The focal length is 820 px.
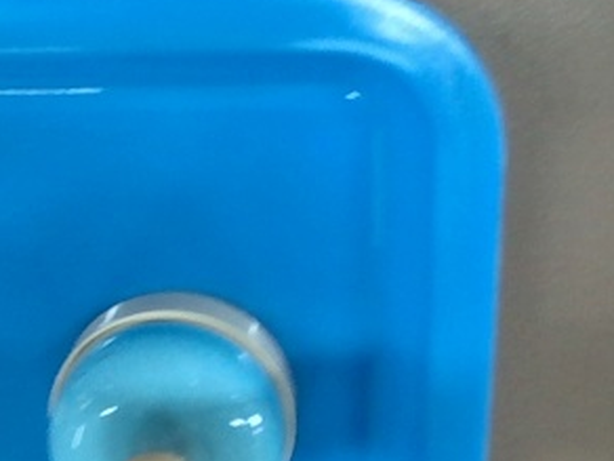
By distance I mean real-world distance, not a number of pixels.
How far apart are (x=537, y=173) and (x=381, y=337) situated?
57mm

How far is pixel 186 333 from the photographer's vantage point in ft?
0.641

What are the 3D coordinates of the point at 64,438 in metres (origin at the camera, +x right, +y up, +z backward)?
(-0.057, -0.049, -0.190)

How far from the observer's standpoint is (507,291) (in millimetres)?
217

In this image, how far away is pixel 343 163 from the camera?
204 millimetres

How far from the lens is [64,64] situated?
0.591 ft

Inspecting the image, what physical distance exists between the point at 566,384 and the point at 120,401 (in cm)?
11.8

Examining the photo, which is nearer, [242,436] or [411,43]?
[411,43]

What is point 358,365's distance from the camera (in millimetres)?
219

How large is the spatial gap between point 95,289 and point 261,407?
0.056 meters

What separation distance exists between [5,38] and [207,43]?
0.138 ft

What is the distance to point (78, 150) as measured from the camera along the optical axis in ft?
0.663

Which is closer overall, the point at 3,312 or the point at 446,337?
the point at 446,337

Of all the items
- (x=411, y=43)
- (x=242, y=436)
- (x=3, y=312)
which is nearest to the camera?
(x=411, y=43)

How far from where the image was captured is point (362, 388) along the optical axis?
0.723ft

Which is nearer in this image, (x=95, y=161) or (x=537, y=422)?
(x=95, y=161)

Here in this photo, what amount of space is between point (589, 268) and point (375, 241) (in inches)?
2.22

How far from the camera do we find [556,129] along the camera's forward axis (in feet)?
0.674

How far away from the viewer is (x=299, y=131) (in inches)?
7.94

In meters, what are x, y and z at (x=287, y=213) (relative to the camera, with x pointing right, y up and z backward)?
(-0.005, 0.004, -0.207)

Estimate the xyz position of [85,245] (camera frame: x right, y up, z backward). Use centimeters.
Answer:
(-5.8, -0.4, -20.9)

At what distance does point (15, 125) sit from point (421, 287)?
108mm

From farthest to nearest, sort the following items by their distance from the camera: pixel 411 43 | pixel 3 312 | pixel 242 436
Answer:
pixel 3 312 → pixel 242 436 → pixel 411 43
